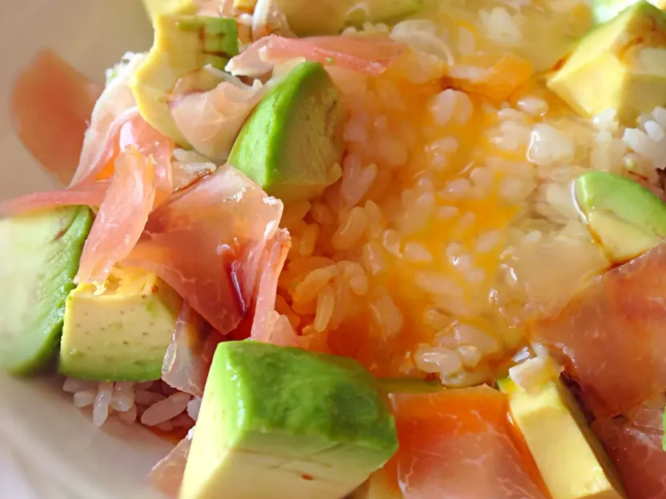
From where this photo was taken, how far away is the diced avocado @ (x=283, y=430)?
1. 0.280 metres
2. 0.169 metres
2
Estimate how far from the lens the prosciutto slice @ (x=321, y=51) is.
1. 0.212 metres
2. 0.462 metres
1
